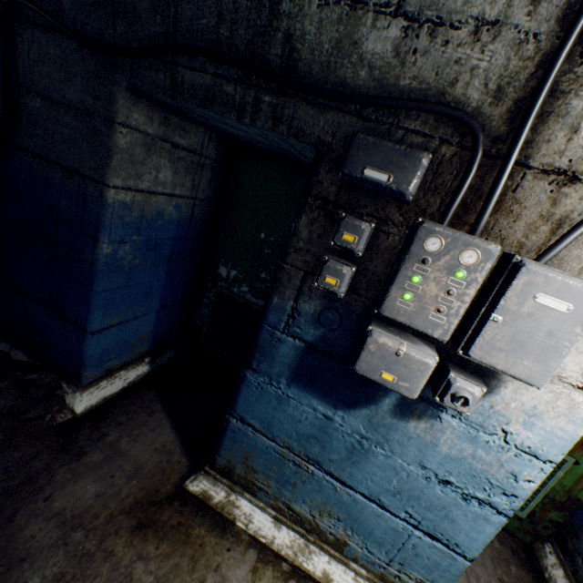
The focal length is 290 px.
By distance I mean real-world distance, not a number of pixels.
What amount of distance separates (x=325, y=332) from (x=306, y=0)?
1316 millimetres

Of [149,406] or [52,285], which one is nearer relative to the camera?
[52,285]

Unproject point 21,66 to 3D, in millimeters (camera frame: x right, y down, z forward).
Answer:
(-1563, -1304, 1687)

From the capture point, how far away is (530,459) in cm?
122

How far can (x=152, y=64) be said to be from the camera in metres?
1.41

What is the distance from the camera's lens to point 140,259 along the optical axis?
82.4 inches

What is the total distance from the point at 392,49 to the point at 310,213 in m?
0.64

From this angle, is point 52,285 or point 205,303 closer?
point 52,285

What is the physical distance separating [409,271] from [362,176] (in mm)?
386

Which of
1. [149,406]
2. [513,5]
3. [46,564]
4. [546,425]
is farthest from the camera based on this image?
[149,406]

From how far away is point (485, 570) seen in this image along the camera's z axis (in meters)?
2.03

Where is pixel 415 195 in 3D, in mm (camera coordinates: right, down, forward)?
(496, -383, 1162)

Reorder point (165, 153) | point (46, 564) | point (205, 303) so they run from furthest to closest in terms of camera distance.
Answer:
point (205, 303) → point (165, 153) → point (46, 564)

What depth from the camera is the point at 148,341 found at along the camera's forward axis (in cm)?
257

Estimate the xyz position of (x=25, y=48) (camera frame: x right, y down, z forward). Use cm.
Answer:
(-150, -137, 164)

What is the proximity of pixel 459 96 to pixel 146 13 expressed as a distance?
1413 millimetres

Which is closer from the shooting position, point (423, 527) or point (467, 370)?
point (467, 370)

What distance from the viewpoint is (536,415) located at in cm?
118

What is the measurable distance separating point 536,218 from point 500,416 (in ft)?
2.66

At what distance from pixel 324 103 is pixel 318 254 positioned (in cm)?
62

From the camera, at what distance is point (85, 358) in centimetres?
204

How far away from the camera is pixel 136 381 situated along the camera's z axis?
249cm

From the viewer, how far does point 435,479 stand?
4.51 feet
